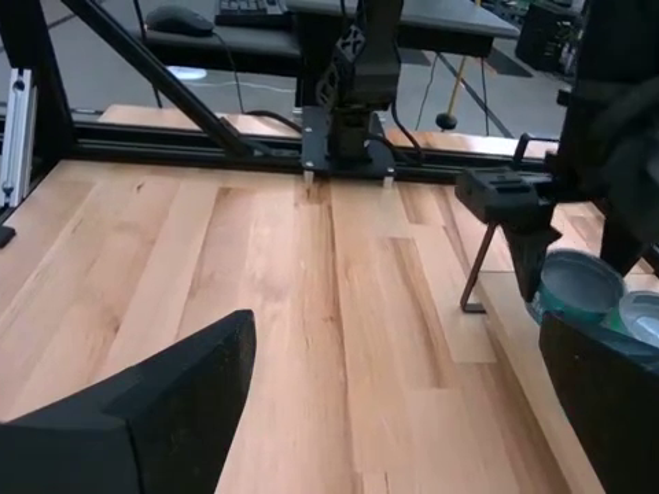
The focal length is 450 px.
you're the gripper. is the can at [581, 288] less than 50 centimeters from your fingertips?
Yep.
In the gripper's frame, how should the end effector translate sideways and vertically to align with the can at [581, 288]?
Right by 14.7 centimeters, then down by 8.5 centimeters.
